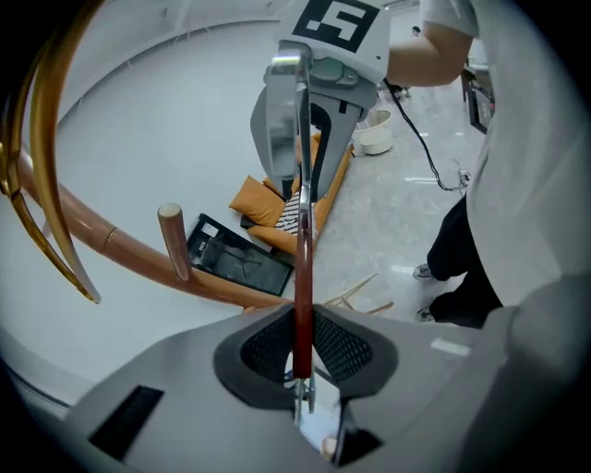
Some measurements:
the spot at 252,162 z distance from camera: 55.2 in
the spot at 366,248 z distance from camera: 46.6 in
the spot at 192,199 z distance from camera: 42.2 in
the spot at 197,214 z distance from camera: 44.2 in
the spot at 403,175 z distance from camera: 49.1 in
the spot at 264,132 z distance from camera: 4.4 in
